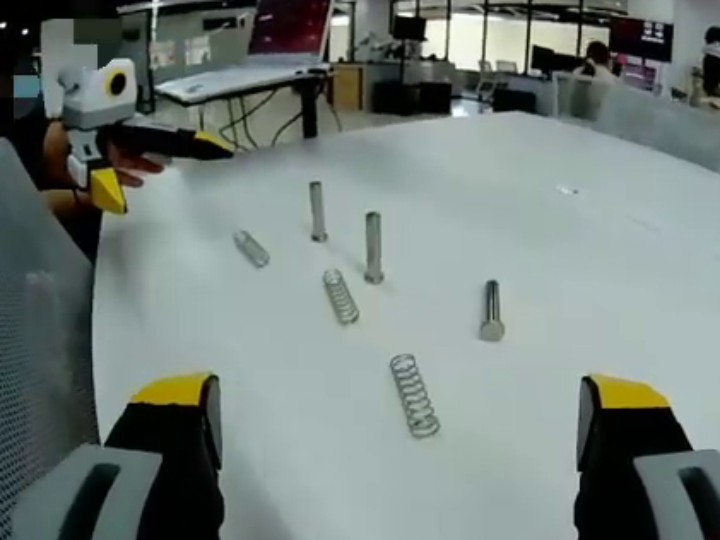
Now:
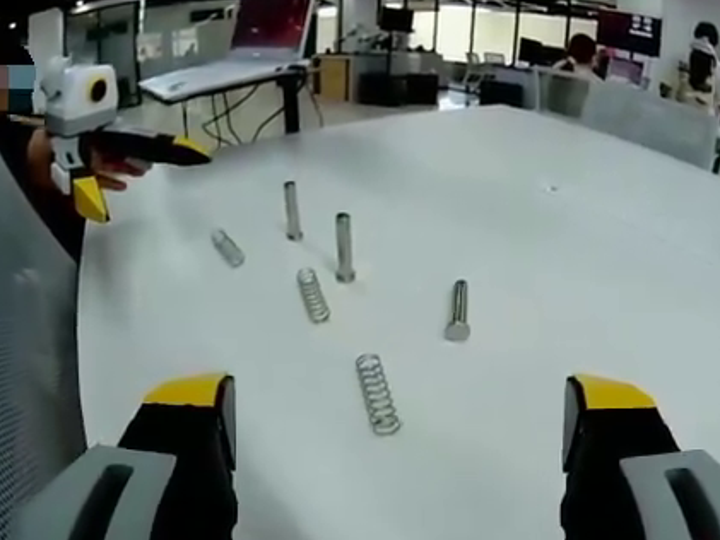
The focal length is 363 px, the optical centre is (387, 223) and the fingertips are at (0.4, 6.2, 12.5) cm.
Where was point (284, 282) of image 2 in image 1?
[310, 283]
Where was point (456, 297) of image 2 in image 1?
[489, 297]
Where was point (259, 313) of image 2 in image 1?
[285, 314]
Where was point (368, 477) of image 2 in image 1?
[406, 481]
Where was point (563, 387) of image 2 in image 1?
[579, 386]
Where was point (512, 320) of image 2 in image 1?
[542, 320]
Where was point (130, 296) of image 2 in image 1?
[149, 295]
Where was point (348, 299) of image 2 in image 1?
[376, 300]
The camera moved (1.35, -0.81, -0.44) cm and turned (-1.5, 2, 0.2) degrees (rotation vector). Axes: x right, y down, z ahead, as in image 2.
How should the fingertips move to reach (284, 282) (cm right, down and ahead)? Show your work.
Match in image 1: (310, 283)
Lens distortion: too large to triangulate
Depth ≈ 29.4 cm
Right of the camera ≈ -8.6 cm
Down from the camera ≈ 5.0 cm
From the fingertips = (right, down, depth) - fingertips = (-8.6, 5.0, 29.4) - (0.4, 6.2, 12.5) = (-9.0, -1.2, 16.9) cm
Between the fingers? no
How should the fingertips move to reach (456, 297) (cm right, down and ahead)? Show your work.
Match in image 1: (489, 297)
Lens distortion: too large to triangulate
Depth ≈ 27.4 cm
Right of the camera ≈ 5.4 cm
Down from the camera ≈ 5.8 cm
From the fingertips = (right, down, depth) - fingertips = (5.4, 5.8, 27.4) - (0.4, 6.2, 12.5) = (5.0, -0.4, 14.9) cm
Between the fingers? no
